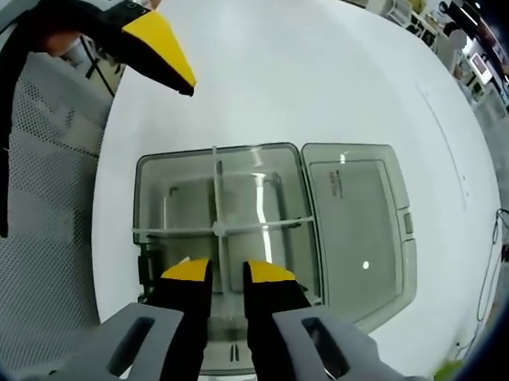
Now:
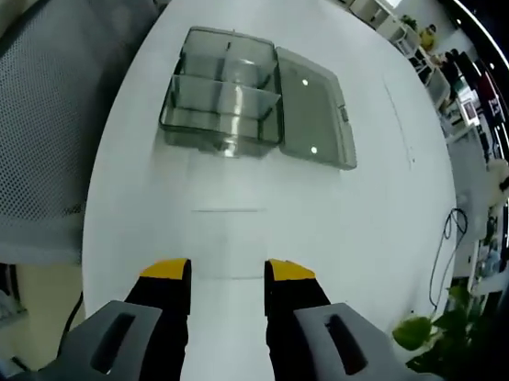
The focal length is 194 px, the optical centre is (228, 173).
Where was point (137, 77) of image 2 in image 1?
[106, 243]
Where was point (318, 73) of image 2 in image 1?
[367, 159]
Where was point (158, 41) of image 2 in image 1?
[116, 163]
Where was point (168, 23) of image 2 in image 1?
[124, 117]
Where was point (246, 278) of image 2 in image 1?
out of view
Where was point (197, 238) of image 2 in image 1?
out of view
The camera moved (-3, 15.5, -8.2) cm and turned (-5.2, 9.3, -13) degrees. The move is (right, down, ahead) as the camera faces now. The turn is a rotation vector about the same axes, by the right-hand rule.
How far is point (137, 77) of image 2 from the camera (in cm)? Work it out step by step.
In image 1: (106, 243)
Lens distortion: too large to triangulate
Depth by eye ≈ 22.0 cm
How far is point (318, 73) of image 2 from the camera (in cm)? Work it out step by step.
In image 1: (367, 159)
Lens distortion: too large to triangulate
Depth by eye ≈ 25.3 cm
